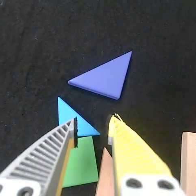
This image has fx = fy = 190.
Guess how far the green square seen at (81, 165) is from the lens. That's 14.6 cm.
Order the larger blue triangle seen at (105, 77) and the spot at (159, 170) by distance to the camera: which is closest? Pretty sure it's the spot at (159, 170).
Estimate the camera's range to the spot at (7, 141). It's roughly 15.0 cm from the lens.
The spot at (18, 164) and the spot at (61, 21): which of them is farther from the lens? Looks like the spot at (61, 21).
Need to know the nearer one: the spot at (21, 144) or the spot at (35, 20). That would be the spot at (21, 144).
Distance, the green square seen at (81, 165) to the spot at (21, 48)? I get 11.6 cm.
